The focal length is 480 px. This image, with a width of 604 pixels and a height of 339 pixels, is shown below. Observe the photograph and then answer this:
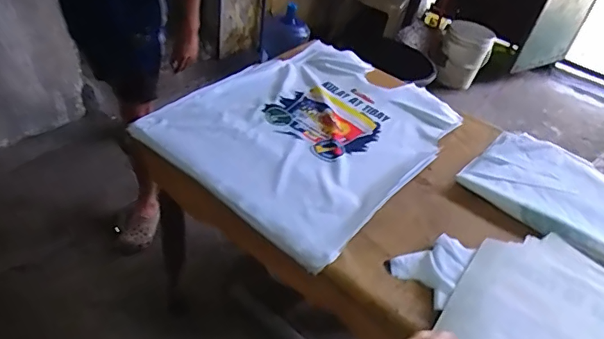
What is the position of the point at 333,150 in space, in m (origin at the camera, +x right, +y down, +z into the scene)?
(0.070, -0.043, 1.103)

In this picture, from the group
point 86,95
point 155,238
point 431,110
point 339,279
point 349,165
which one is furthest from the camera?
point 86,95

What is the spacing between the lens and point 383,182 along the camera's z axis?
104.3cm

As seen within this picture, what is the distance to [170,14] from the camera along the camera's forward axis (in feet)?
4.61

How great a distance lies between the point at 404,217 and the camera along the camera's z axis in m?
0.98

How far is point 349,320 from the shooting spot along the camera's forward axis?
2.801 ft

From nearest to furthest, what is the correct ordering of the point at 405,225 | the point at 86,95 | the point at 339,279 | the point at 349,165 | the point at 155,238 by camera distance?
1. the point at 339,279
2. the point at 405,225
3. the point at 349,165
4. the point at 155,238
5. the point at 86,95

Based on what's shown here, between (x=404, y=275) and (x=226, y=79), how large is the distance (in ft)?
2.23

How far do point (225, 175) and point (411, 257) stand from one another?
0.41 meters

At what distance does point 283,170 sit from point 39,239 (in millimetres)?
1240

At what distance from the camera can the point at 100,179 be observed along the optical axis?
1916mm

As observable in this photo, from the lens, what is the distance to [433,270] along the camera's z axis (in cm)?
86.8

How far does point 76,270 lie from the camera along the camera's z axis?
5.506ft

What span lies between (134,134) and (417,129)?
2.260ft

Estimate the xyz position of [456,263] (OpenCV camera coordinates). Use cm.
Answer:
(27.7, 16.9, 89.0)

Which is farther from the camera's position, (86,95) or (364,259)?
(86,95)

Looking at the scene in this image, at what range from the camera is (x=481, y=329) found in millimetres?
757

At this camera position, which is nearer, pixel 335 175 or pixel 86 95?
pixel 335 175

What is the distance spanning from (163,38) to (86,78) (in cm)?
74.5

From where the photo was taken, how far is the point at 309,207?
3.057 feet

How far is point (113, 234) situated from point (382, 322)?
1.30m

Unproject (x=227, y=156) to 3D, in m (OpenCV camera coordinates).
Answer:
(-0.164, -0.030, 1.038)

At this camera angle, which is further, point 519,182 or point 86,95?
point 86,95
